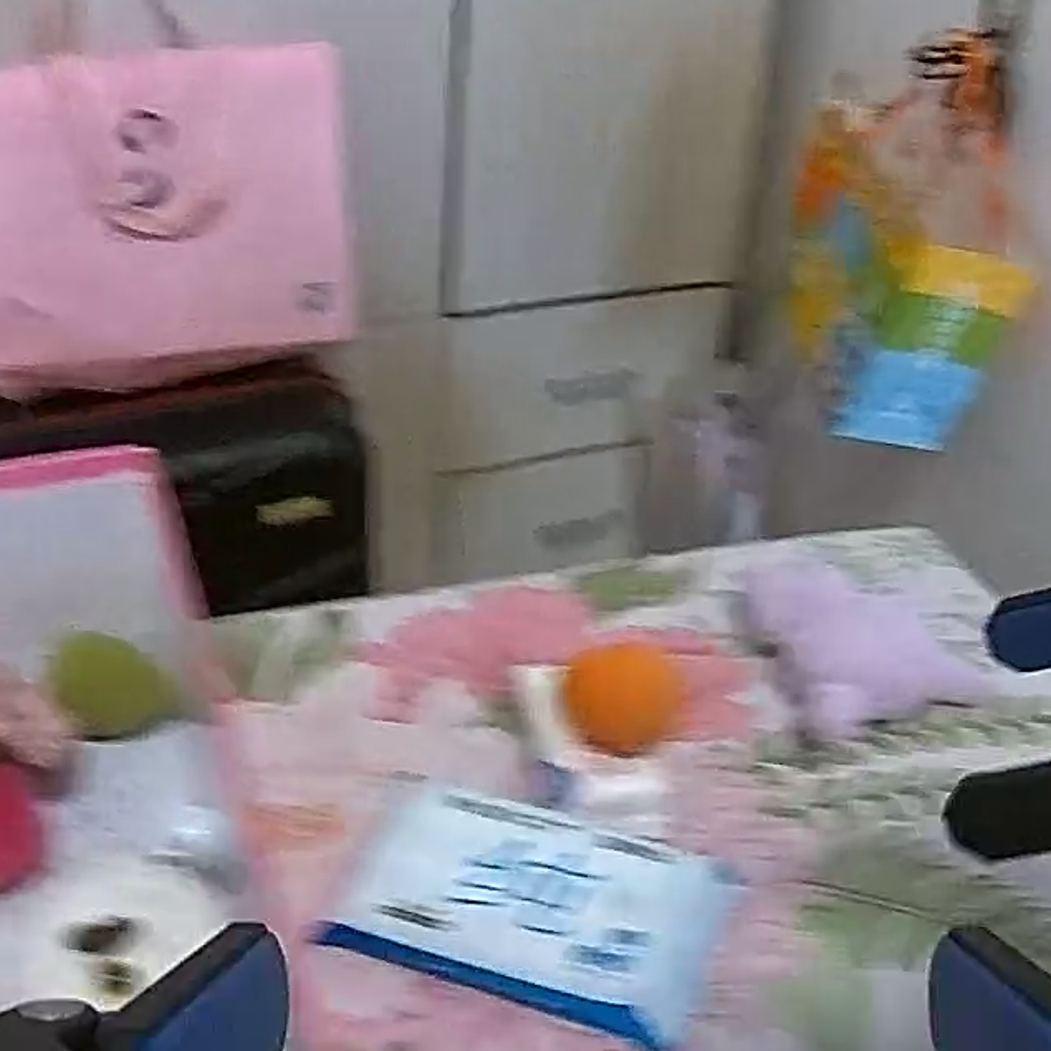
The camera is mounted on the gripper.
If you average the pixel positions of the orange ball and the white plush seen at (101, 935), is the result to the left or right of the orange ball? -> Left.
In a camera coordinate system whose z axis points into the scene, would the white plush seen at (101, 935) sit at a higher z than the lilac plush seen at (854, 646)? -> No.
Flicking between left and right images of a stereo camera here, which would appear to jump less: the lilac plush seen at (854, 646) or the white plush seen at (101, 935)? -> The lilac plush.
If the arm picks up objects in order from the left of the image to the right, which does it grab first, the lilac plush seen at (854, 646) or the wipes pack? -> The wipes pack.
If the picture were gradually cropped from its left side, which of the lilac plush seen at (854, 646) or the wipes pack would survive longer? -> The lilac plush.
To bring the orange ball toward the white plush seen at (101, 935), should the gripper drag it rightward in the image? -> No.
